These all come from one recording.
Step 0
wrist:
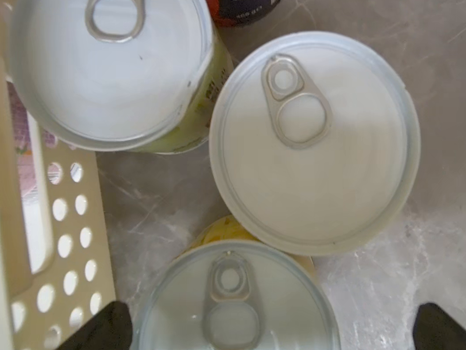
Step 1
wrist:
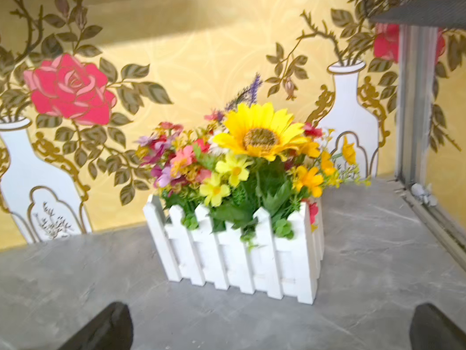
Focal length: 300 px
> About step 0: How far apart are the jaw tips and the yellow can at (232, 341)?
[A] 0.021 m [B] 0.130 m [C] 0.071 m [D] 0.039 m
[A]
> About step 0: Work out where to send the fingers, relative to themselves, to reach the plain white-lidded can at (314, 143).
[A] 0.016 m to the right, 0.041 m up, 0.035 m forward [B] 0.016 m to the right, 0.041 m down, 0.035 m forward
[A]
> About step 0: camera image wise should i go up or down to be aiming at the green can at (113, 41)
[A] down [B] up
[B]
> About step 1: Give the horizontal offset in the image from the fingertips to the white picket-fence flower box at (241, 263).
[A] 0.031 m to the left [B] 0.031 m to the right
[A]
